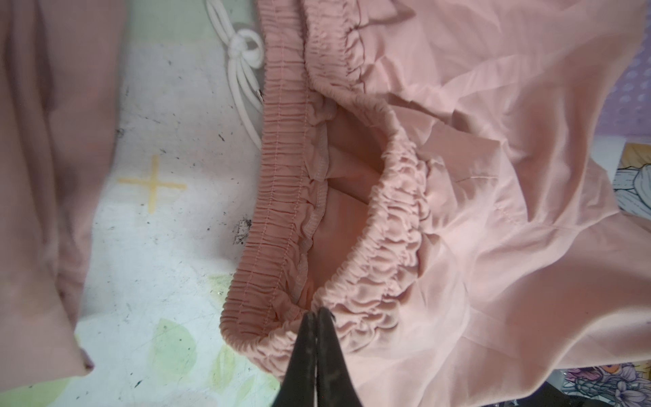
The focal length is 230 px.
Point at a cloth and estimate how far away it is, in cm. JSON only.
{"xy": [59, 44], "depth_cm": 9.8}
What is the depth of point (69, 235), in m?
0.12
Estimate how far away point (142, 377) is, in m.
0.15
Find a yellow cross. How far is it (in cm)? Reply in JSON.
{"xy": [152, 182], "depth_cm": 13.4}
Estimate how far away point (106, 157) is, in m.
0.12
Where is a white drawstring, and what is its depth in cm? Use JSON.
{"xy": [245, 58], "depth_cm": 14.2}
